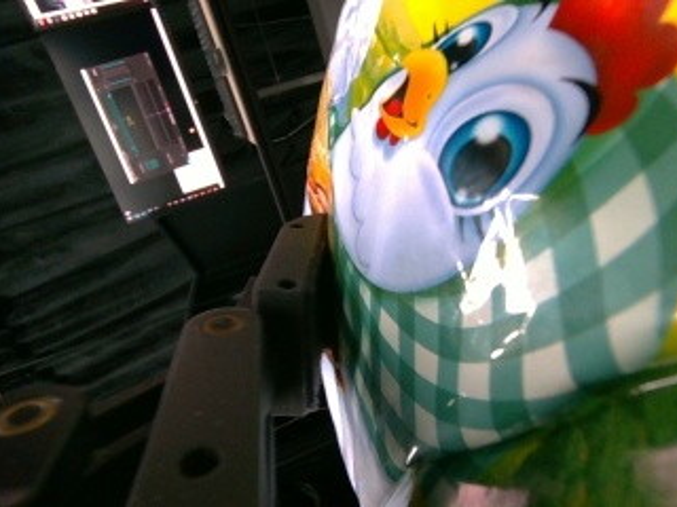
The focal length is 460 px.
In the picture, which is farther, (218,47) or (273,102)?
(273,102)

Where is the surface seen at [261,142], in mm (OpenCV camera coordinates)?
(-190, -278, 1165)

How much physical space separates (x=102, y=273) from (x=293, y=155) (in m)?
1.031

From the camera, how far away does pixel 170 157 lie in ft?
5.579

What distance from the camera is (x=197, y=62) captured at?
1.768m

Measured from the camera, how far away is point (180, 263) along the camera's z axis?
2.194m

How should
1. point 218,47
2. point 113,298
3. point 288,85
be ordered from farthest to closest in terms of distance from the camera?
1. point 113,298
2. point 288,85
3. point 218,47

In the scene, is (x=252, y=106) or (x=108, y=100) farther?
(x=108, y=100)

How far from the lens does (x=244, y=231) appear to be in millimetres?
1896

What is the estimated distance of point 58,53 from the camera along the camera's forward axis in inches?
62.84

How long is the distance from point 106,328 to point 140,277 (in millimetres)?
289

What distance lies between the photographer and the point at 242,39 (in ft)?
6.213

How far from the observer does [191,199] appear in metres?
1.745

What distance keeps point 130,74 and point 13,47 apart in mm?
644

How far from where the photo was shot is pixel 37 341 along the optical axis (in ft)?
7.094

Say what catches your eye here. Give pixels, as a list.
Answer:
- cartoon chicken (479,191)

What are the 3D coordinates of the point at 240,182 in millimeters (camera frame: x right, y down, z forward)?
(-368, -269, 1771)

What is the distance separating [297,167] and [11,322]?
144.0 centimetres
